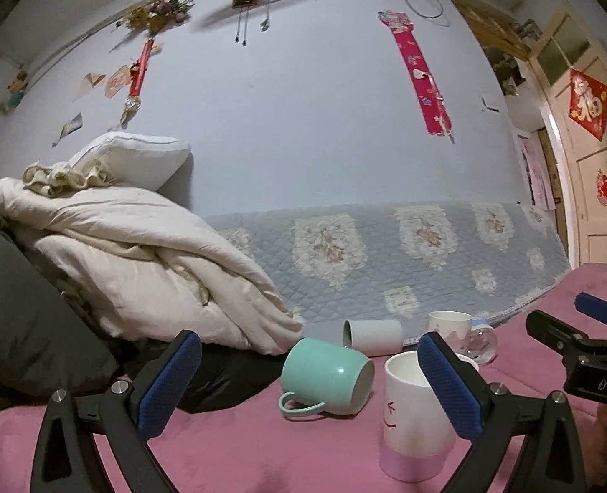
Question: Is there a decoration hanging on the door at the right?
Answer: Yes, a red decoration is hanging on the door.

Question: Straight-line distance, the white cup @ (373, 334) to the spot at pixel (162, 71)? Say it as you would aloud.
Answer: Forty-six inches.

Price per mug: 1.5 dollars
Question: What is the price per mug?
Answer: 1.5 dollars

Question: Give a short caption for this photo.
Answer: Robot grippers near cups on a bed

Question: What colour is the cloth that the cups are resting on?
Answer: Pink

